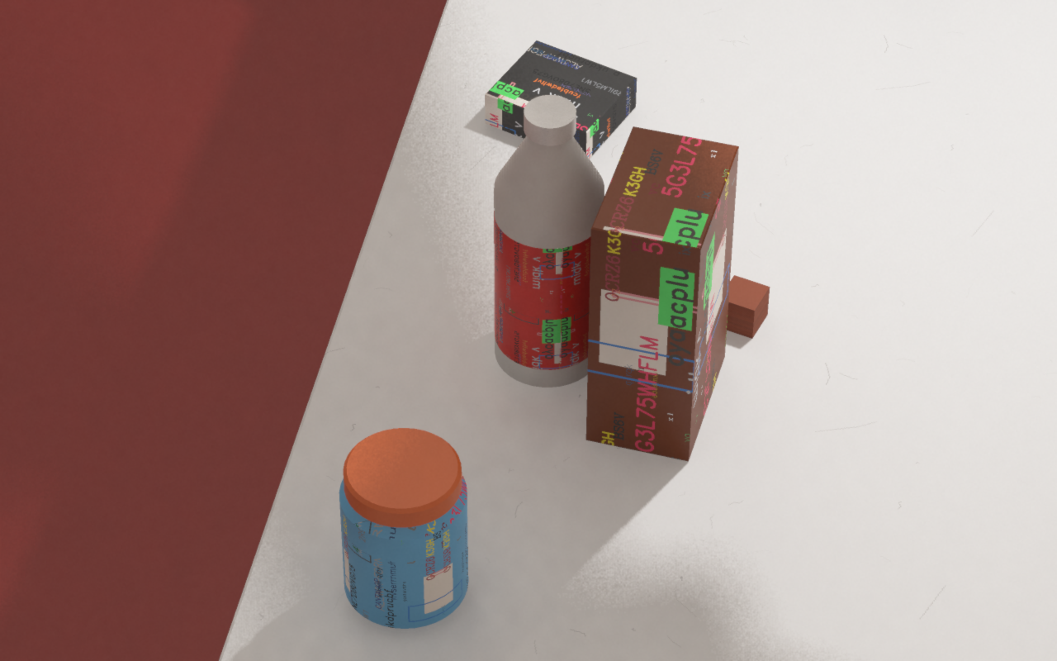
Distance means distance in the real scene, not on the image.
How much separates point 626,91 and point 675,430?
1.032 feet

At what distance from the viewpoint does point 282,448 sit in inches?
112.52

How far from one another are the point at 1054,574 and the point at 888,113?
1.365 ft

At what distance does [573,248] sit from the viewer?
1.818m

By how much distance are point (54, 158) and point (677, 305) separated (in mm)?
1507

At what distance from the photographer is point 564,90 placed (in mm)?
2056

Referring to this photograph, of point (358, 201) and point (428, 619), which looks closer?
point (428, 619)

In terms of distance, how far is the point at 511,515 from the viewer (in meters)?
1.816

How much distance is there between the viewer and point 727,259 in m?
1.840

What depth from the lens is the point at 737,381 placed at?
6.224ft

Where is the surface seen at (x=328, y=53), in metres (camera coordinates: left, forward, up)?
(0.211, 3.275, 0.292)

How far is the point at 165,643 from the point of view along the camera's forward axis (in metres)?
2.688

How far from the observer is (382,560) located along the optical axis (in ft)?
5.604

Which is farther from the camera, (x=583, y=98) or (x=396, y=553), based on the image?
(x=583, y=98)

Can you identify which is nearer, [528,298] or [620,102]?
[528,298]

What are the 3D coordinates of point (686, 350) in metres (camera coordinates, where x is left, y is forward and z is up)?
(-0.091, 1.785, -0.012)

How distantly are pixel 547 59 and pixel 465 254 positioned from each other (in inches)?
6.88
